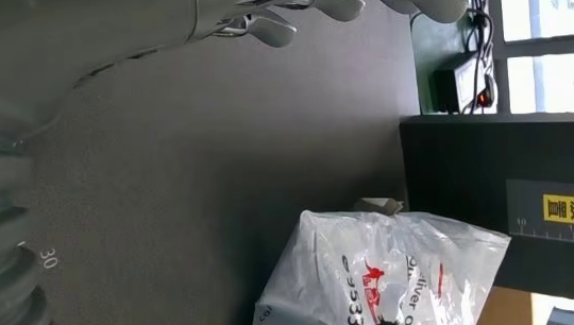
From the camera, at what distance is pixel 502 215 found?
32.8 cm

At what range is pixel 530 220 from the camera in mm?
316

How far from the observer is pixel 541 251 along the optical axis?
1.040 ft

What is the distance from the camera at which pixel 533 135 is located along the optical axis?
0.299m

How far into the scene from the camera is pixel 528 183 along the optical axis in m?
0.310

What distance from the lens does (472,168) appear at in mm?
334

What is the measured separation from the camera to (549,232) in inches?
12.20

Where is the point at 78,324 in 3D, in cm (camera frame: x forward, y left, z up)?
(16.3, 6.7, -5.3)

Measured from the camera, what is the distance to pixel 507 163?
0.316 m

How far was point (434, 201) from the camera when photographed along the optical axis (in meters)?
0.361

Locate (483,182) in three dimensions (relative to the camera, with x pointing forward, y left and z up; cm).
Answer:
(33.1, -14.7, -1.5)
